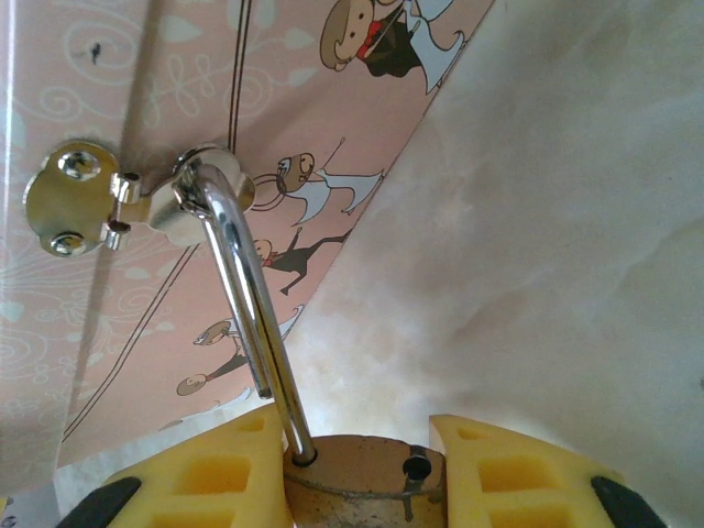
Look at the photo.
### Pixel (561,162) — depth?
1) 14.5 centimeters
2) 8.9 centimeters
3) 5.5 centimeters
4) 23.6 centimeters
2)

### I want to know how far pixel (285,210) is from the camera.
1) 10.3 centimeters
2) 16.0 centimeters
1)

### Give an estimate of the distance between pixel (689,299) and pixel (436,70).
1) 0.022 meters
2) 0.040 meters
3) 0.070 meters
3)

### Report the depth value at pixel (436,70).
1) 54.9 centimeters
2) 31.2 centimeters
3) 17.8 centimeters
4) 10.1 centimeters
4)

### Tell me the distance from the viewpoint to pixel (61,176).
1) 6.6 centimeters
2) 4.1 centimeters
1)

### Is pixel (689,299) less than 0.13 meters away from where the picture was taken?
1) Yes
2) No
1)

